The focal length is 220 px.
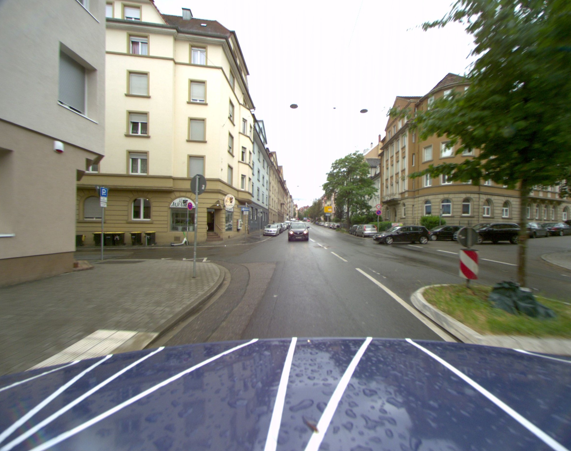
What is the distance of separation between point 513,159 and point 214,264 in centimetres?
999

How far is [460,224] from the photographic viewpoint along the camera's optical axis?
24029 mm

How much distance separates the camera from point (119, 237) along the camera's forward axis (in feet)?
57.7

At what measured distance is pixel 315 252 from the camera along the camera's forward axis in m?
12.3

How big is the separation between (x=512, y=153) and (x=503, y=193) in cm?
79

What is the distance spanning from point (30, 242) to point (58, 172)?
201 centimetres

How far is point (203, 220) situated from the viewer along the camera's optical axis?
61.5 feet

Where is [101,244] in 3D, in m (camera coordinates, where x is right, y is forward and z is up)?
(-13.96, 17.54, -1.49)

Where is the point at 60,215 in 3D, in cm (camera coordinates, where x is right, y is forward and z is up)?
(-637, 659, 29)

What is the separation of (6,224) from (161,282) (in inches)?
141

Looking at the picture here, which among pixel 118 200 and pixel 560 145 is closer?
pixel 560 145

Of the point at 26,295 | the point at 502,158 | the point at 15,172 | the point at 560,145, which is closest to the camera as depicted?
the point at 560,145

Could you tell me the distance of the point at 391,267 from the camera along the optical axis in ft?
27.4

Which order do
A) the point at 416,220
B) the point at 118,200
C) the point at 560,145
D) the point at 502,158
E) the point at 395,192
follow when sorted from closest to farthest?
the point at 560,145, the point at 502,158, the point at 118,200, the point at 416,220, the point at 395,192

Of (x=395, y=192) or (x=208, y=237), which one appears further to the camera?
(x=395, y=192)

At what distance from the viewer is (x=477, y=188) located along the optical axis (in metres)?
3.55

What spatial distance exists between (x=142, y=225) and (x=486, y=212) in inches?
1401

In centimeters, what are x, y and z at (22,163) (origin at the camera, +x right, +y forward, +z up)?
(-640, 572, 151)

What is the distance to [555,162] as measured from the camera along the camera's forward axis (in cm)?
272

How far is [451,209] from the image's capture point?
24.8 meters

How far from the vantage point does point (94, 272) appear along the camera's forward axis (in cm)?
786

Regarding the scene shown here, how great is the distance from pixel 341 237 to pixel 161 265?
17.9 meters

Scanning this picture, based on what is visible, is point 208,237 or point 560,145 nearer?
point 560,145
